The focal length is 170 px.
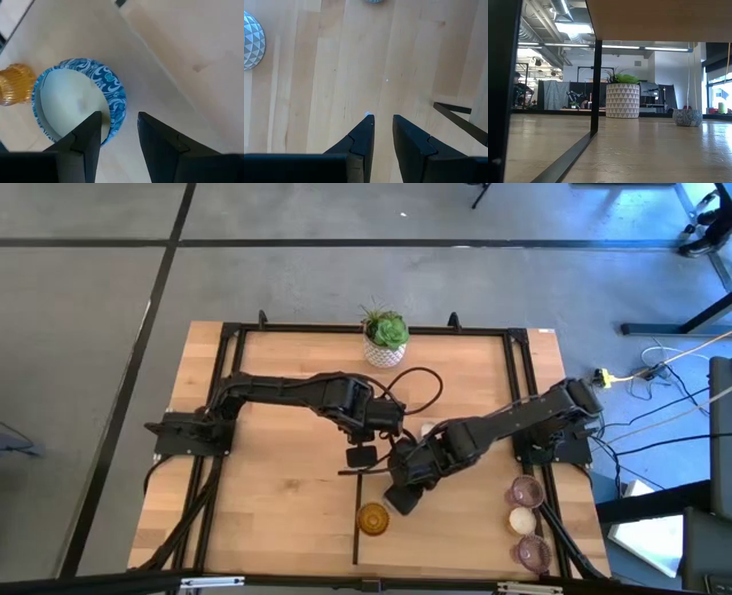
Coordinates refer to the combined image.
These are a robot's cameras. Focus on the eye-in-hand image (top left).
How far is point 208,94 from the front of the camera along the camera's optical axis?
24.8 cm

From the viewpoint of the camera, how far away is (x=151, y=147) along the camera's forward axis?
0.276ft

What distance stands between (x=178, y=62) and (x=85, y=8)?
0.562 ft

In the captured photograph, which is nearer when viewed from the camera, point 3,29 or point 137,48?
point 137,48

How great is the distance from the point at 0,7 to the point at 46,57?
0.279 metres

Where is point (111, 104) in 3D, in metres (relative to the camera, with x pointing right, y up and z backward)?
(-0.006, -0.008, -0.096)

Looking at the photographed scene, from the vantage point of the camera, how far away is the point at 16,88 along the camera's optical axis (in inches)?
5.05

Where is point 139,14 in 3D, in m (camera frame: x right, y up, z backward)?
(0.025, 0.112, -0.241)

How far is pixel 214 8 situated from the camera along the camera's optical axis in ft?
0.715

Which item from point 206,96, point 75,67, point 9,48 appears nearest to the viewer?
point 75,67

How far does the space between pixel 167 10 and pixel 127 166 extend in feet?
0.672

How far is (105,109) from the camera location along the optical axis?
106mm

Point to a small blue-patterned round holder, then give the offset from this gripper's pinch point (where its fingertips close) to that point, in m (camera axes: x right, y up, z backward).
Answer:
(80, 104), offset (-0.030, 0.009, -0.006)

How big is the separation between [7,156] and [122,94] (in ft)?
0.243

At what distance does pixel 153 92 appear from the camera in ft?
0.389

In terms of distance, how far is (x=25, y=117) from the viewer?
0.526 ft

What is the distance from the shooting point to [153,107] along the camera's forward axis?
0.121 metres

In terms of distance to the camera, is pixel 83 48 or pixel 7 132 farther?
pixel 7 132
